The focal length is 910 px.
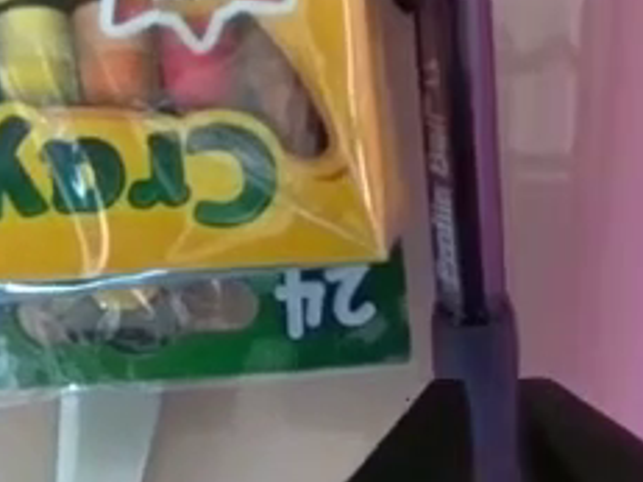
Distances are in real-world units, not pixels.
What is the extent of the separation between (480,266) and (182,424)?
0.051 m

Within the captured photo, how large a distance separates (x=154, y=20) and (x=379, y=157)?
2.4 cm

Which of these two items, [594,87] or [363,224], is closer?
[363,224]

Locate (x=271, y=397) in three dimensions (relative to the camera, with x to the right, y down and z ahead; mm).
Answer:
(-7, 23, 130)

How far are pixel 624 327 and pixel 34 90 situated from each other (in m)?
0.082

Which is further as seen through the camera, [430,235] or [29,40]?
[430,235]

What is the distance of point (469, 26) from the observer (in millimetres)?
102

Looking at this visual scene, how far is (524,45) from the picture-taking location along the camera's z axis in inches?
4.70

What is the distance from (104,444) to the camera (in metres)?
0.131

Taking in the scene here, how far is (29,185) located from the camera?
0.090 m

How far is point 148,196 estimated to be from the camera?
0.291 feet

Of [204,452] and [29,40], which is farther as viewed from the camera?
[204,452]

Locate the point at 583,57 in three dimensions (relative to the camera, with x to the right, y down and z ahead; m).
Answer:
(0.035, -0.025, 0.119)

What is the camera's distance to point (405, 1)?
0.104 meters

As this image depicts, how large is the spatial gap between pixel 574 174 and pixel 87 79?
6.6cm

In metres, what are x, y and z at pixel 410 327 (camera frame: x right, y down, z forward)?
(0.012, 0.011, 0.117)

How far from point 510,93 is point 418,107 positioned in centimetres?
1.8

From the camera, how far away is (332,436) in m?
0.130

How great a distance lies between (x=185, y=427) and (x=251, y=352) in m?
0.021

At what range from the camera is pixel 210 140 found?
0.087m

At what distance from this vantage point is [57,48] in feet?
0.285
